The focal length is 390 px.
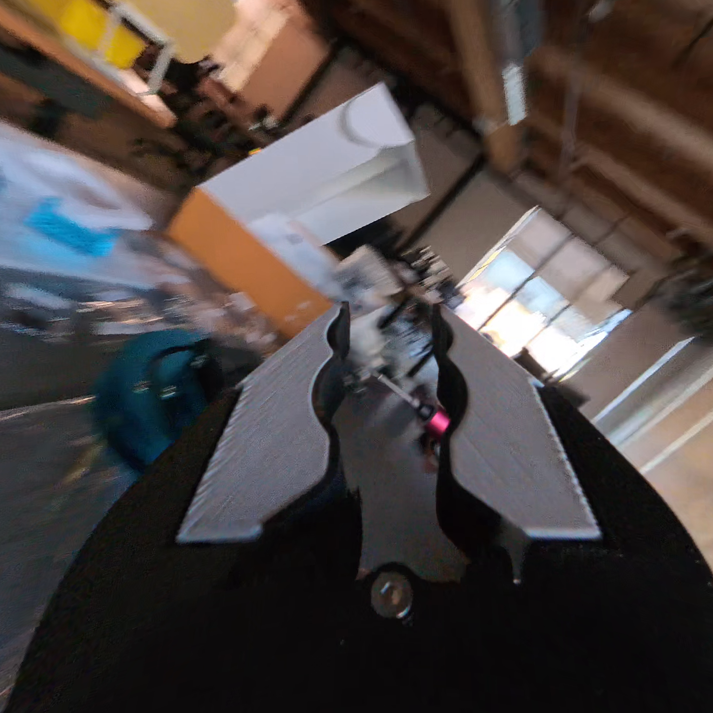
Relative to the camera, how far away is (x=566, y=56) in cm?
326.1

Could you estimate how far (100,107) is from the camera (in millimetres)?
1129

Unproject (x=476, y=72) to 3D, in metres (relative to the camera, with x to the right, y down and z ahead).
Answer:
(1.310, -3.069, 3.934)

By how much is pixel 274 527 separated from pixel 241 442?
0.071 ft

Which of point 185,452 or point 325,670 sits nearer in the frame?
point 325,670

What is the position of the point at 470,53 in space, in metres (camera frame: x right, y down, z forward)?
(1.181, -3.115, 3.755)

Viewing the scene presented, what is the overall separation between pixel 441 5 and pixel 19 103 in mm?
4825

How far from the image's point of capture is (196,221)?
57.0 cm

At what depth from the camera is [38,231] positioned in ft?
1.269

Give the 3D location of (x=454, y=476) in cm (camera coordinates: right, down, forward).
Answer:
(1.9, 2.2, 7.1)

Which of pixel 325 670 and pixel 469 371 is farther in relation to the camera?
pixel 469 371

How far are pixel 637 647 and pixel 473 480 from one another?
31mm

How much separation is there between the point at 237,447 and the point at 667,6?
4.191 meters

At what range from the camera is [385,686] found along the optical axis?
0.147ft

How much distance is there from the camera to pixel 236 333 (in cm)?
49.3

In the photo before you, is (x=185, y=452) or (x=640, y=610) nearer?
(x=640, y=610)

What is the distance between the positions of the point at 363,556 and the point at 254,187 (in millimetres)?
476

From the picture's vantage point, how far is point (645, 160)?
387.4cm

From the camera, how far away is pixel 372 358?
2.537 ft

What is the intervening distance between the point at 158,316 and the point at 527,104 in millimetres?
5407

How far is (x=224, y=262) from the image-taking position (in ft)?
1.885
